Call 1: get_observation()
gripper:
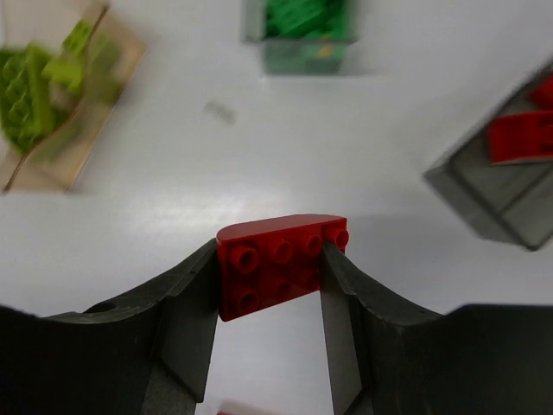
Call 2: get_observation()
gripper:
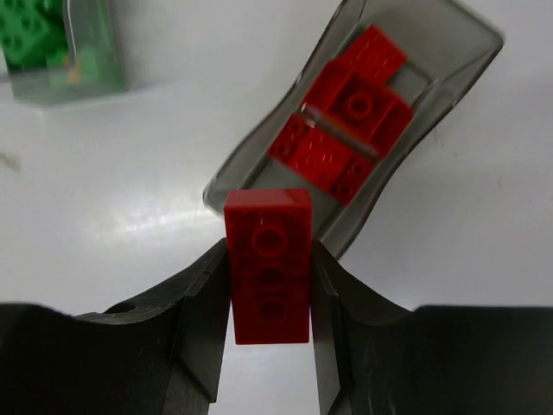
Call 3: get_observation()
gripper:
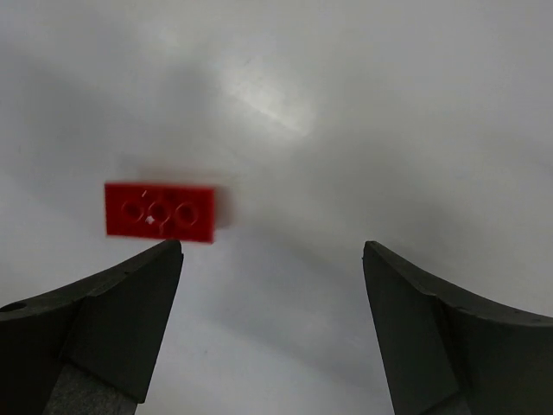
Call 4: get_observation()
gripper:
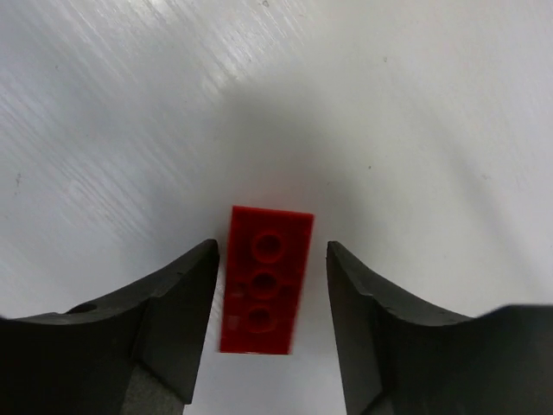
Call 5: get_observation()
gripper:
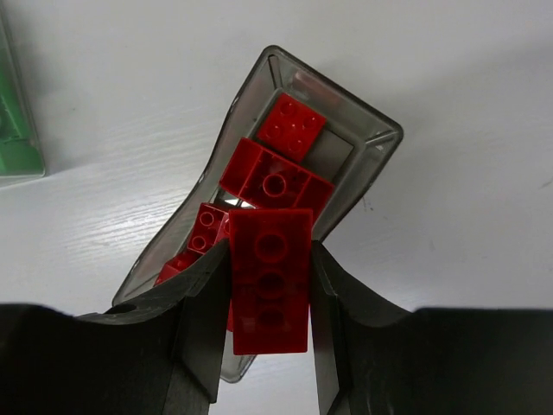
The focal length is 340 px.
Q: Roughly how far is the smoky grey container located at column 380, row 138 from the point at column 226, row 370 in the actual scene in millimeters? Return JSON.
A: {"value_mm": 149}
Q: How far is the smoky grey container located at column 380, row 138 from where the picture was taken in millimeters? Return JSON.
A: {"value_mm": 178}
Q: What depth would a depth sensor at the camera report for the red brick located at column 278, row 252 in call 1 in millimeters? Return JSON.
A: {"value_mm": 123}
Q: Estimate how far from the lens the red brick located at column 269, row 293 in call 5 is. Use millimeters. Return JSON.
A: {"value_mm": 132}
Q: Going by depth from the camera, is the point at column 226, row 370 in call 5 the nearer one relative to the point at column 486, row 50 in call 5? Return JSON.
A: {"value": true}
